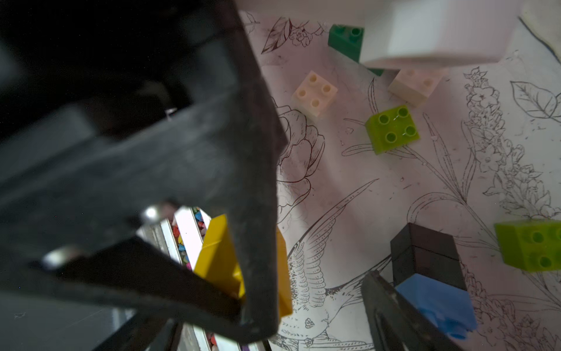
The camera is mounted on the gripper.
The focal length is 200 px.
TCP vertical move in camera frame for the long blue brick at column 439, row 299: down
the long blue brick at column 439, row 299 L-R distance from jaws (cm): right by 10.1
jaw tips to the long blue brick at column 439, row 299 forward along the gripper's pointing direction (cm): 1.5
